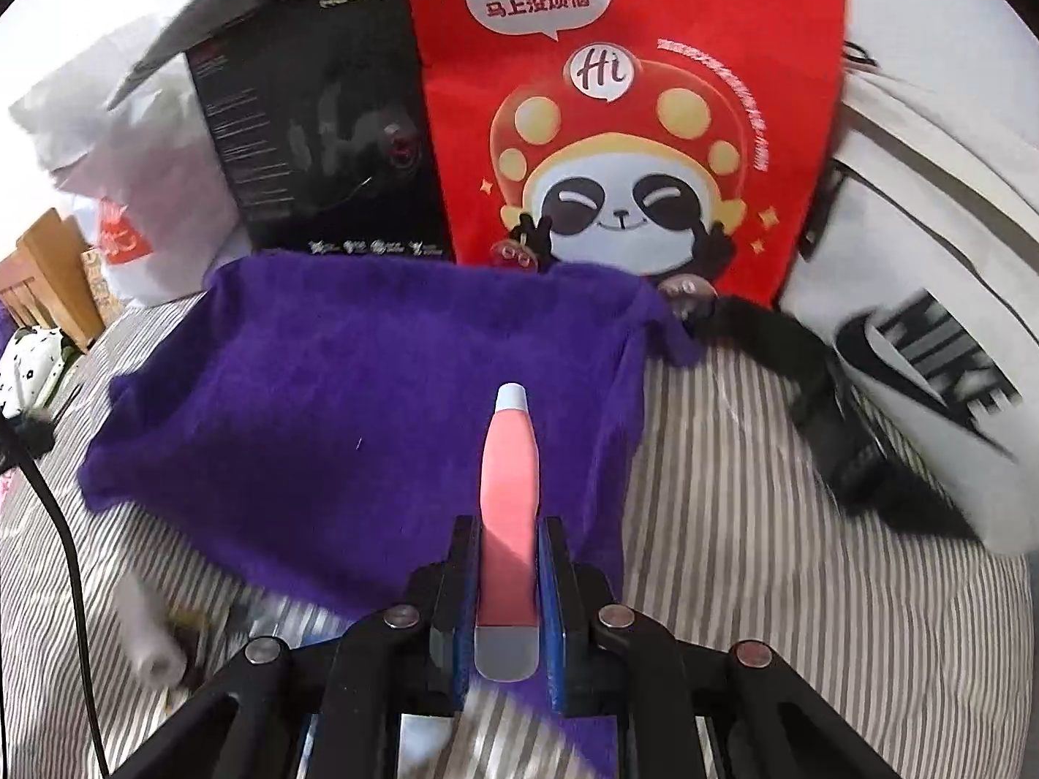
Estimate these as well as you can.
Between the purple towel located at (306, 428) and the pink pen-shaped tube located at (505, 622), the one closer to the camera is the pink pen-shaped tube.
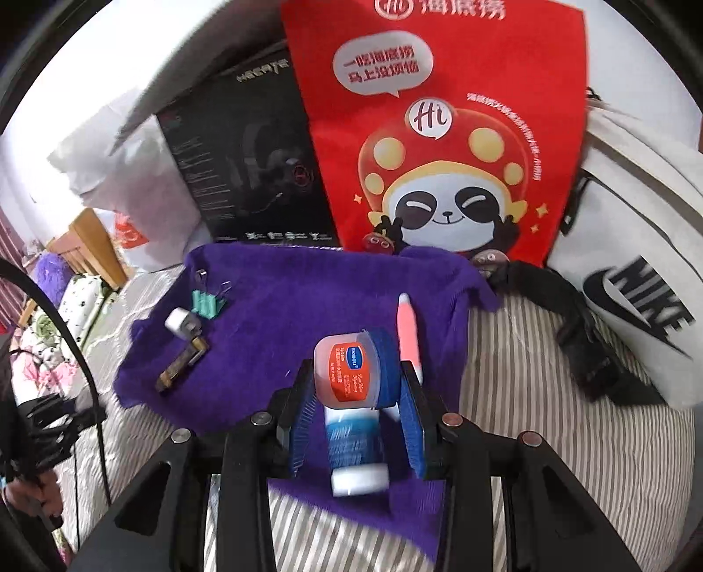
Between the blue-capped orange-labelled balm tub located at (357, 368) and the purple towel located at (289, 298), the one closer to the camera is the blue-capped orange-labelled balm tub.
